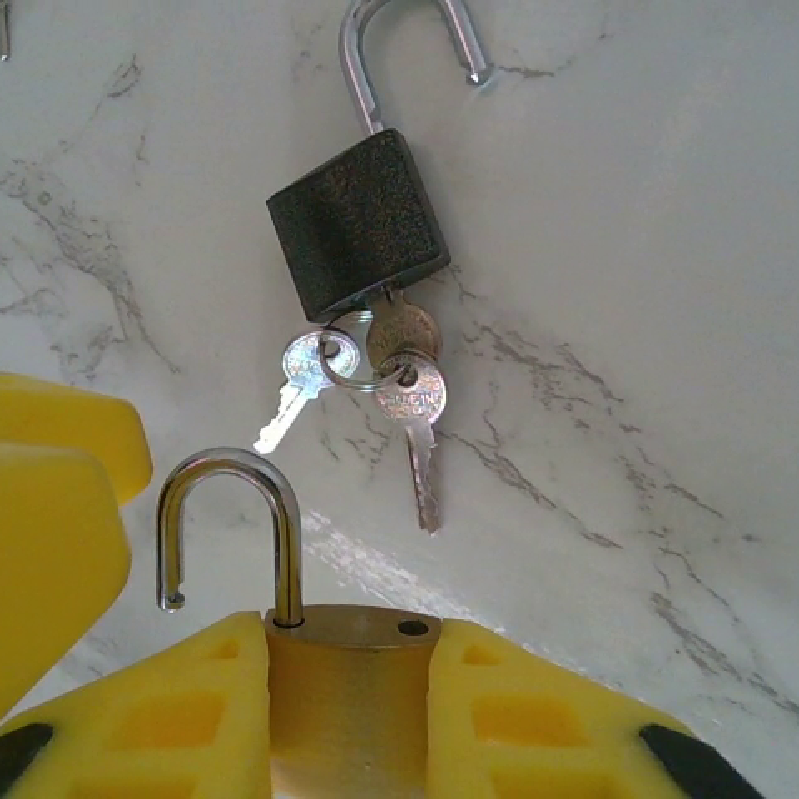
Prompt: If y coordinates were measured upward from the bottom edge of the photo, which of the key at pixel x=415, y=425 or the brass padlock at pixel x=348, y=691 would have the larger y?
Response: the key

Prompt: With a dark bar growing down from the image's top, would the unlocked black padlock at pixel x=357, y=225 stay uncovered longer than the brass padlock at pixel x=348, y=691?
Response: no

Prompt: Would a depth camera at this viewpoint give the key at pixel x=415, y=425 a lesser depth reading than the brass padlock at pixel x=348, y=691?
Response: no

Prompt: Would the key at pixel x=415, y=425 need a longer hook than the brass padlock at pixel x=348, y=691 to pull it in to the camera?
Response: yes

